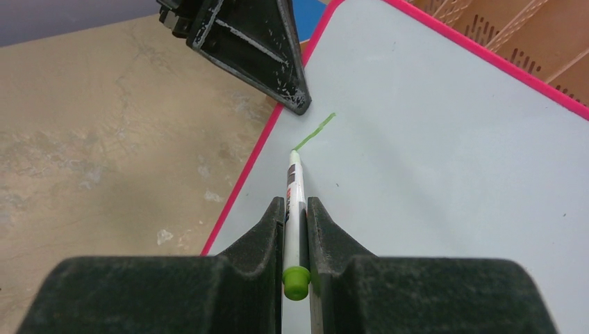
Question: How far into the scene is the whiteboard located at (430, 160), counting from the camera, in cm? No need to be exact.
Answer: 20cm

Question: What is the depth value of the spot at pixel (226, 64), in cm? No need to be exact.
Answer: 19cm

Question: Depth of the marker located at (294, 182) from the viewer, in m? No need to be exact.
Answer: 0.17m

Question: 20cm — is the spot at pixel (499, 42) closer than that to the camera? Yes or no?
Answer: No

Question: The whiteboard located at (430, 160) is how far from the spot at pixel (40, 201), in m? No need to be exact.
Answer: 0.39m

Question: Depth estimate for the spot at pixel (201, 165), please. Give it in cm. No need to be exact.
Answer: 38cm

